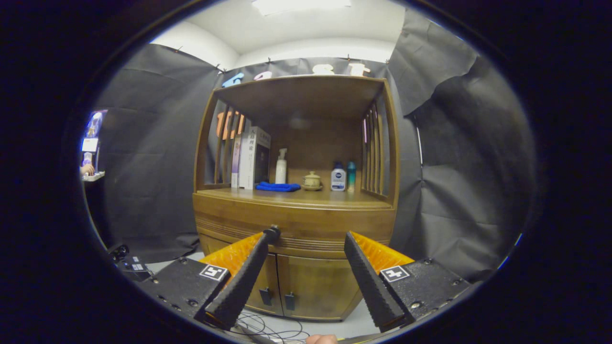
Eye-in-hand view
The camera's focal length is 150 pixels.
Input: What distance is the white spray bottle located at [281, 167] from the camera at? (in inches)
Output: 25.2 in or so.
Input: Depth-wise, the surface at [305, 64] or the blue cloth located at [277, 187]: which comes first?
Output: The blue cloth located at [277, 187] is closest.
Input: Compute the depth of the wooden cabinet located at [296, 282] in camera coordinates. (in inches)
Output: I'd say 12.3 in.
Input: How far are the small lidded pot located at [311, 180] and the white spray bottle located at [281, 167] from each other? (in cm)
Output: Roughly 14.8 cm.
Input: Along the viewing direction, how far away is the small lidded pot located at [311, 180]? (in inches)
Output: Roughly 23.6 in.
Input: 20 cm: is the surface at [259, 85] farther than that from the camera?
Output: yep
